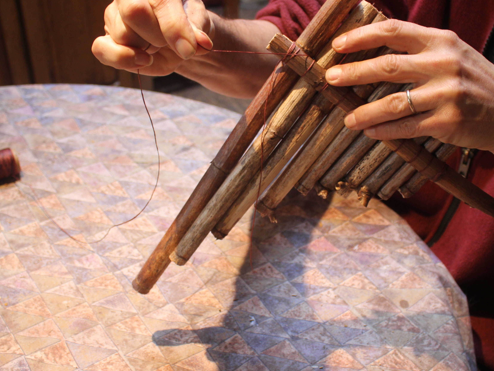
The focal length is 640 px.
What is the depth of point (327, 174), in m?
0.497
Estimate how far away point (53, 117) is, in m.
0.697
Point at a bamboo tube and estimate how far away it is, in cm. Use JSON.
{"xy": [246, 133], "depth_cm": 47.8}
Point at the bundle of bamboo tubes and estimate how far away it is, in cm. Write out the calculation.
Location: (306, 145)
Edges: (136, 279), (412, 86)
Apparent size = √((412 - 136)² + (279 - 86)²) = 337 px
True size ≈ 25.1 cm
Distance = focal length × true size / apparent size = 640 × 25.1 / 337 = 47.7 cm
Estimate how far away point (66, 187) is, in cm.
61.1
